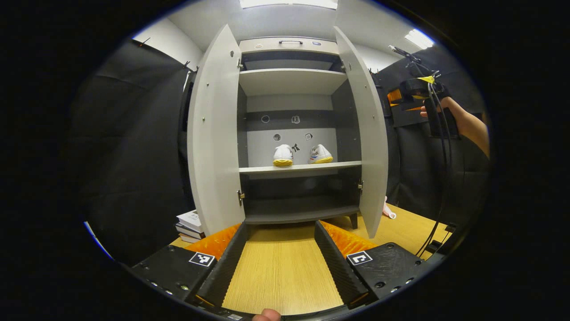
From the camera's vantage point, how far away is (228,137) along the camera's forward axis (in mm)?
399

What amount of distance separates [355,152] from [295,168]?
26.2cm

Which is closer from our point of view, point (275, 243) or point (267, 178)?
point (275, 243)

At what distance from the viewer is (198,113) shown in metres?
0.218

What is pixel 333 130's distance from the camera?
2.367ft

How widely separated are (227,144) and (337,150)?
0.559 m

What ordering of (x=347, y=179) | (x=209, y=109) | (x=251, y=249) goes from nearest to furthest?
1. (x=209, y=109)
2. (x=251, y=249)
3. (x=347, y=179)

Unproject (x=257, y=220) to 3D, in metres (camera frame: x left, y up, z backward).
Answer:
(0.095, -0.249, -0.492)

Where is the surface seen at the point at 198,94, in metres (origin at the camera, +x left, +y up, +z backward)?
(0.157, 0.144, -0.205)

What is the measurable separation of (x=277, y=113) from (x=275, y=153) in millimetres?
342

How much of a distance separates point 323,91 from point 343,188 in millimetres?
561

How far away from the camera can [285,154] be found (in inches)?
17.83

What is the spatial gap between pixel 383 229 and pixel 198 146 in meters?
0.703

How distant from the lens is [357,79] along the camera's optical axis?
14.42 inches

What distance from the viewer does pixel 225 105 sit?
0.357 m

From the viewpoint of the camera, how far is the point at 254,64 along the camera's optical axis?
564mm

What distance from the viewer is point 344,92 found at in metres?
0.516

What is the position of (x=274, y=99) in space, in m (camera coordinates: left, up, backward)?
(0.039, 0.377, -0.687)

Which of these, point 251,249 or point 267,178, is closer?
point 251,249

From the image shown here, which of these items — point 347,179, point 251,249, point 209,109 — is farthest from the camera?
point 347,179

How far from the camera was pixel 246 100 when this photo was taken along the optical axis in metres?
0.676

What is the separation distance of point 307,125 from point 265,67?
0.428 m
